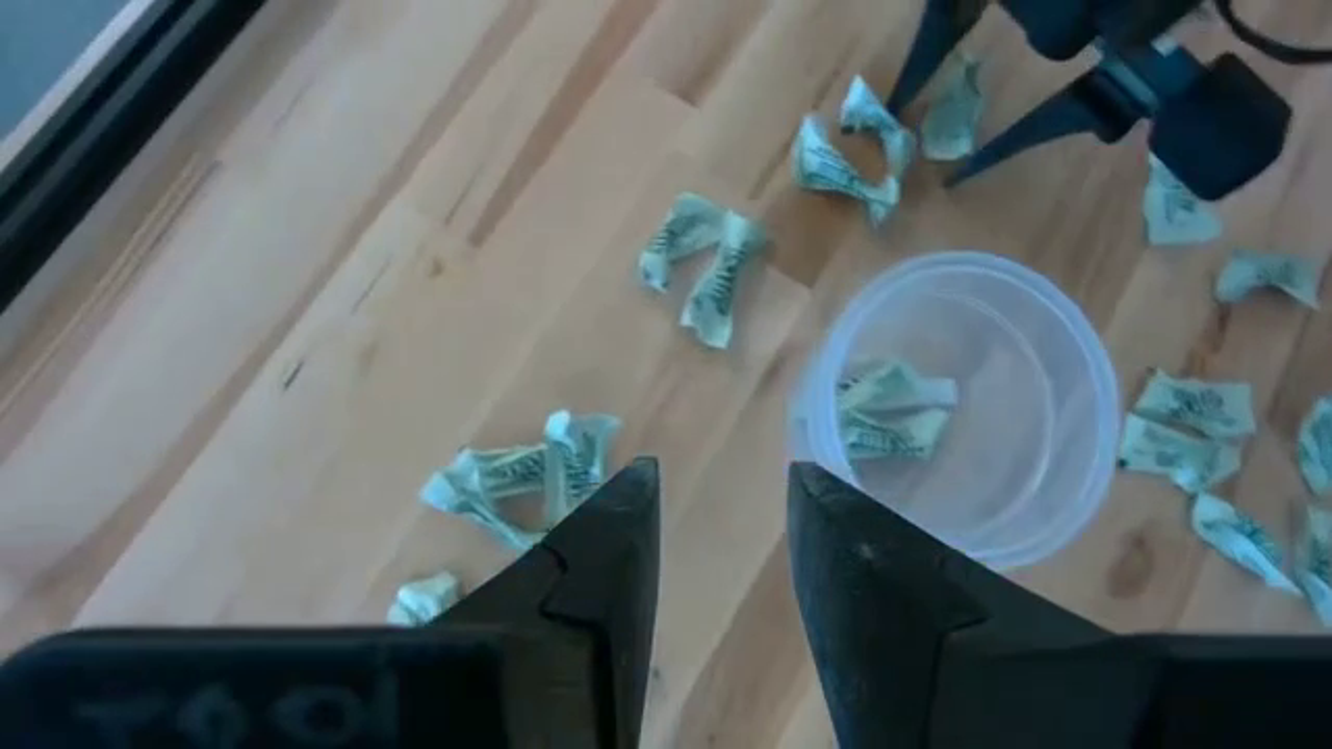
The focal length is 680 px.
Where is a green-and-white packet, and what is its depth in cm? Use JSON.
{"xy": [710, 304], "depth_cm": 29.7}
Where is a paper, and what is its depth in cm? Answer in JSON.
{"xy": [1210, 406], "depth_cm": 32.3}
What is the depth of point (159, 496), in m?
0.267
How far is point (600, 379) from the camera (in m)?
0.295
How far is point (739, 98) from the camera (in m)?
0.319
